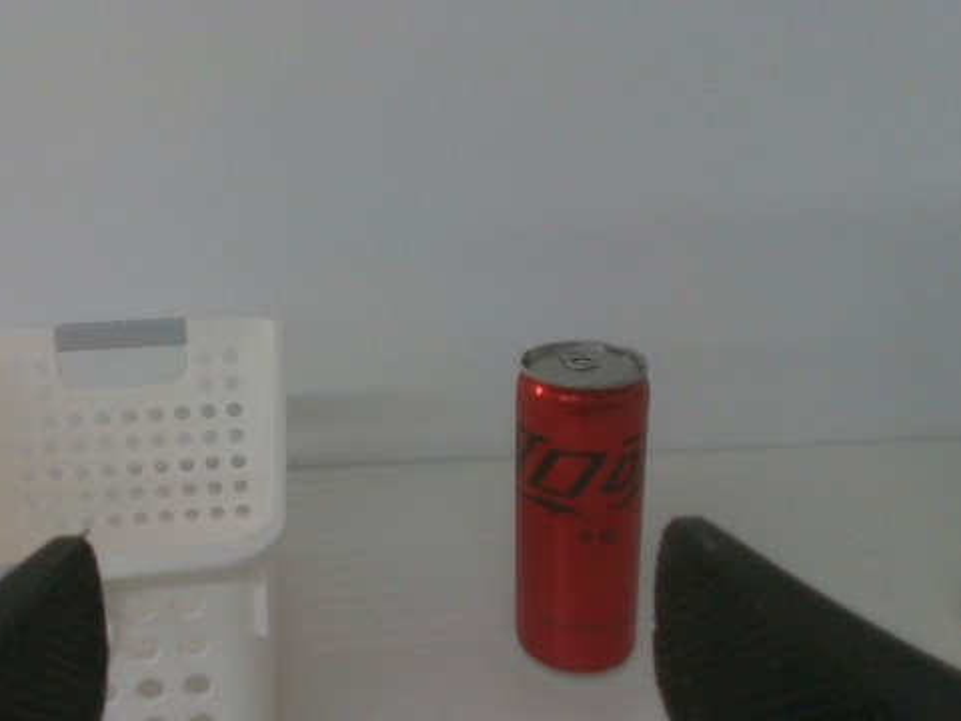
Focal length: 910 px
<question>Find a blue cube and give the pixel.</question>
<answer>No blue cube visible</answer>
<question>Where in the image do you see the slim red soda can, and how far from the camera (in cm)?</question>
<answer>[583, 507], 39.5 centimeters</answer>
